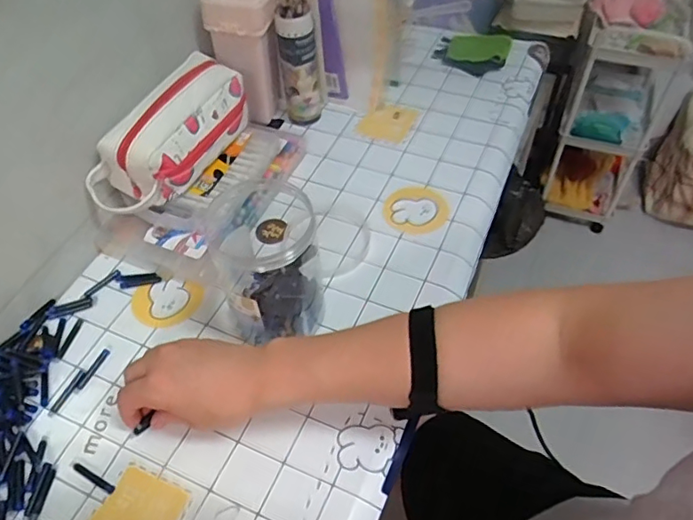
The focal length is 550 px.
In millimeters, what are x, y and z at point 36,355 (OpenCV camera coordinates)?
(-327, 100, 561)

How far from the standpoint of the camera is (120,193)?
0.650 m

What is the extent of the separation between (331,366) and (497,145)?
0.475 metres

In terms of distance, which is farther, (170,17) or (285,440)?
(170,17)

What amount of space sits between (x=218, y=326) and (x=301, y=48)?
1.246ft

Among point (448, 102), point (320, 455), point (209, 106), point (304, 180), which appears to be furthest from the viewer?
point (448, 102)

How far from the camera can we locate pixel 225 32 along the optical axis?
695 mm

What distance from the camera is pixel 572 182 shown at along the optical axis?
1707mm

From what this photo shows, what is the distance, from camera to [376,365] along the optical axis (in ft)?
1.403

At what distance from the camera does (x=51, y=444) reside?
50.3cm

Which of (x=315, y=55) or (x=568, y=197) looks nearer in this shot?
(x=315, y=55)

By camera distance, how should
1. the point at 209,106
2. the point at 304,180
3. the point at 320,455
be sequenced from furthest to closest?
1. the point at 304,180
2. the point at 209,106
3. the point at 320,455

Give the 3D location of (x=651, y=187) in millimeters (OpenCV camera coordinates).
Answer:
(914, -217, 1681)

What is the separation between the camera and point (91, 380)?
0.548 meters

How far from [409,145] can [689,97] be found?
4.214 feet

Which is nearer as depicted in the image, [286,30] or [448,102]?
[286,30]

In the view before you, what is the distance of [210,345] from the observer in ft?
1.575

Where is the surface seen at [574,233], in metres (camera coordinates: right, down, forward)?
(0.710, -0.081, 1.737)

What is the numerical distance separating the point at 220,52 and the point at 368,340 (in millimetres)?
479

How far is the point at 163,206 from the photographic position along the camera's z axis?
64.9cm

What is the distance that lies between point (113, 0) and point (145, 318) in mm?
341

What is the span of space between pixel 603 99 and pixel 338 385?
57.18 inches

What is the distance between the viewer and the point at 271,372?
17.16 inches
